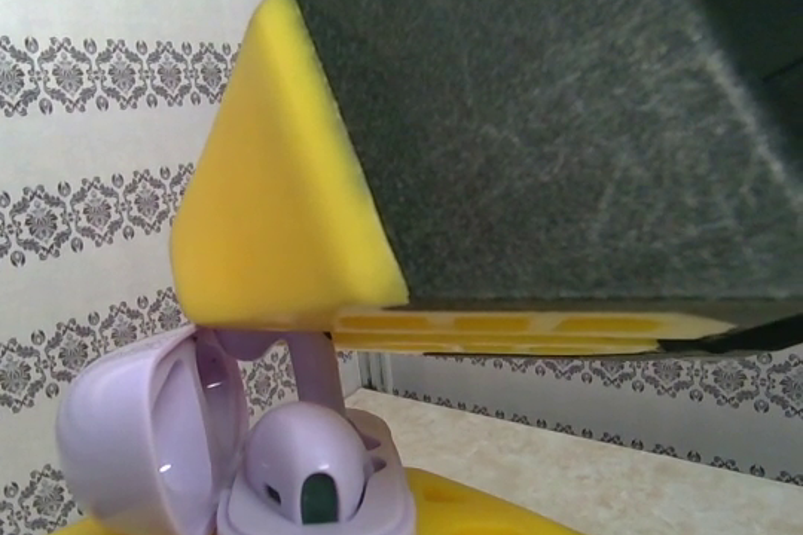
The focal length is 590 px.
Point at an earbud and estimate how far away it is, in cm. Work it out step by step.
Location: (305, 455)
Edges: (307, 403), (307, 523)
Apparent span = 523 - 403 = 120 px
True span ≈ 1.3 cm
Distance = focal length * true span / apparent span = 590 * 1.3 / 120 = 6.4 cm
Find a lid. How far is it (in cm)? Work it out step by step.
Location: (153, 418)
Edges: (121, 532), (179, 329)
Apparent span = sqrt((179 - 121)^2 + (532 - 329)^2) = 211 px
True span ≈ 2.3 cm
Distance = focal length * true span / apparent span = 590 * 2.3 / 211 = 6.4 cm
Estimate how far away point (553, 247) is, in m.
0.045
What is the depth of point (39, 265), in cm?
55.9
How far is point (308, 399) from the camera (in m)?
0.080
